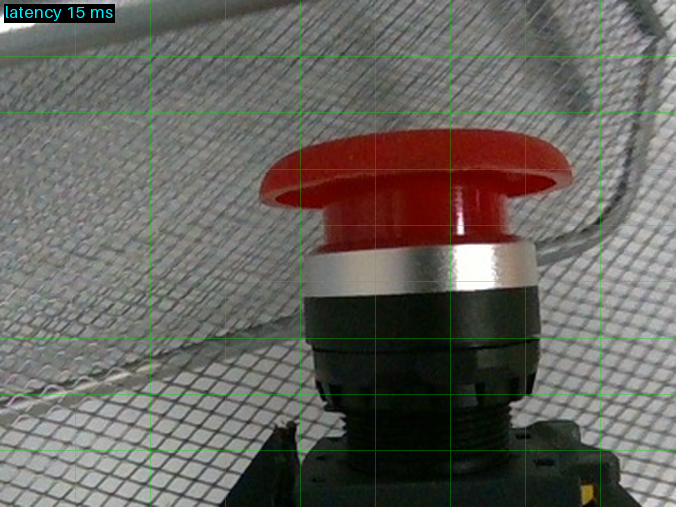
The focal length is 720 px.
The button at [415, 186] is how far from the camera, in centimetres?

8.1

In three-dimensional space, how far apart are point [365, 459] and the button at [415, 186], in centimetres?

3.2

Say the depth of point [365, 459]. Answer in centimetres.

8.1

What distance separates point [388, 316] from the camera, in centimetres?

7.8

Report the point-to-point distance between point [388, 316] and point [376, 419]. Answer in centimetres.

1.2

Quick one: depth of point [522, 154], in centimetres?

8.0

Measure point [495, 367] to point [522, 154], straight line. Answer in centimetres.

2.4

